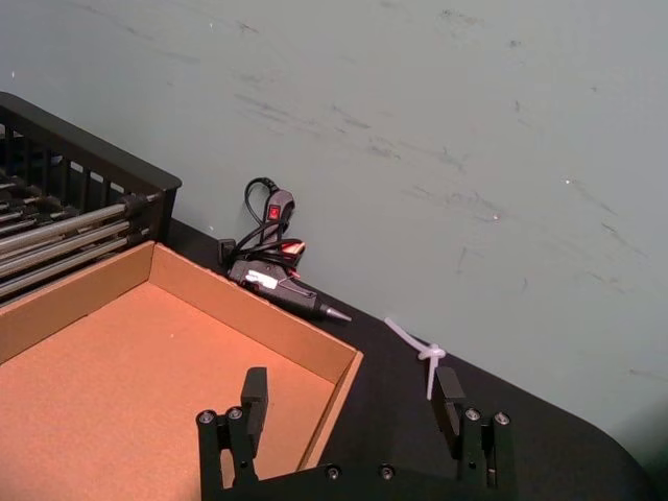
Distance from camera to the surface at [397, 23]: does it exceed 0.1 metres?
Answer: Yep
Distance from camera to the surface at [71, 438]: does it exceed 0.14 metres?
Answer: Yep
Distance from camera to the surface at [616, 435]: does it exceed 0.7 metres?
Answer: Nope
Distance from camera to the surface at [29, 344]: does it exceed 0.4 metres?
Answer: Nope
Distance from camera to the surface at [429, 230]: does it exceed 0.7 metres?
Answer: Nope
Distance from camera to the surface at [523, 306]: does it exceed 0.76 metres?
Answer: Nope
